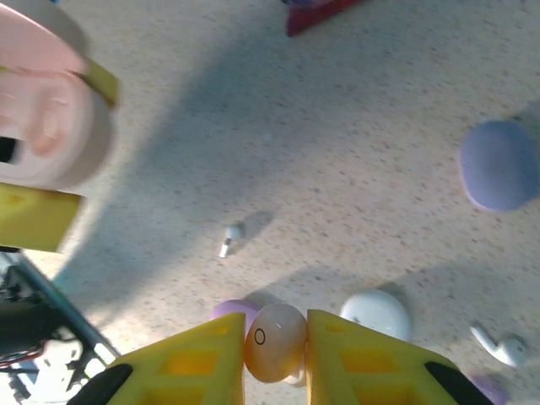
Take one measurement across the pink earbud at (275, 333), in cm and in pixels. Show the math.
Actual size ≈ 1.9 cm
Edges: (275, 304), (275, 381)
Size in pixels = 381 − 304 = 77 px
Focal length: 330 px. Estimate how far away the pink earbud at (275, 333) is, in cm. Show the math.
Depth = focal length × actual size / size in pixels = 330 × 1.9 / 77 = 8.1 cm
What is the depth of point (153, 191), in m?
0.372
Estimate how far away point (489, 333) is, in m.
0.219
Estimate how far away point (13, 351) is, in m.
0.385
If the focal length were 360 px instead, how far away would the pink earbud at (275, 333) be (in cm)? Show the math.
Depth = focal length × actual size / size in pixels = 360 × 1.9 / 77 = 8.9 cm
